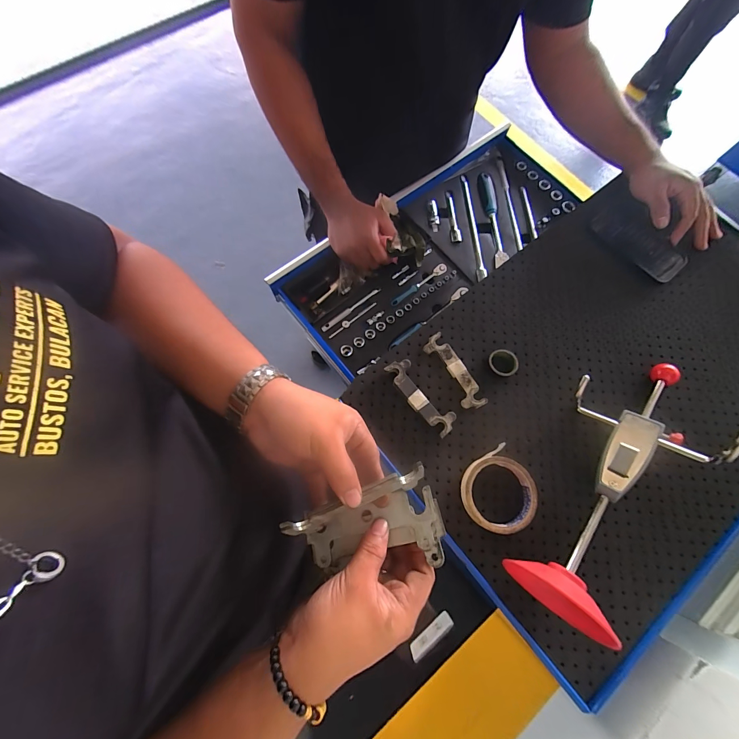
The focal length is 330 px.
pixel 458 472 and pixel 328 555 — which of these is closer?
pixel 328 555

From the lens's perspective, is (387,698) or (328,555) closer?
(328,555)

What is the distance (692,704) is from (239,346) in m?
0.61

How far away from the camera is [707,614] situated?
1.447ft

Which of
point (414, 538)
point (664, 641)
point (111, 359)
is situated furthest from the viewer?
point (664, 641)

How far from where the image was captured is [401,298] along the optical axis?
59.3cm

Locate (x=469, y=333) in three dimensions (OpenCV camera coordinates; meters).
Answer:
(0.151, -0.054, 0.494)

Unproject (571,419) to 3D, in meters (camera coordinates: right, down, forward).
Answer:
(0.284, 0.070, 0.461)

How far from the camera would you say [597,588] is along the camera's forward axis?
0.40m

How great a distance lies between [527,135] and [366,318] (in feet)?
6.34

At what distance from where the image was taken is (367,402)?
0.46m

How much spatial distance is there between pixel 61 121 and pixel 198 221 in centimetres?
94.8

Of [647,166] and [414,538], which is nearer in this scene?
[414,538]

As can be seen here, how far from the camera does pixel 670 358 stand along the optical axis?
19.20 inches

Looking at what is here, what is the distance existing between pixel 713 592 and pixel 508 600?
0.31m

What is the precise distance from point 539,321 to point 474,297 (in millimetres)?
104

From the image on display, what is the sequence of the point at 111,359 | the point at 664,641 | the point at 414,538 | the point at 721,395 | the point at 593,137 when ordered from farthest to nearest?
the point at 593,137 → the point at 721,395 → the point at 664,641 → the point at 414,538 → the point at 111,359

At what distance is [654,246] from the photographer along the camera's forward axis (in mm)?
526

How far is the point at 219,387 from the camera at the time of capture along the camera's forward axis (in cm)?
28.7

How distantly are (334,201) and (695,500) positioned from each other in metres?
0.69

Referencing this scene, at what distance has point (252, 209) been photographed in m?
1.83

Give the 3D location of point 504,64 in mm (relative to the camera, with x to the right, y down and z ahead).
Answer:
(719, -1618, 1743)

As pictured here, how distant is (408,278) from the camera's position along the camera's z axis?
0.61 meters
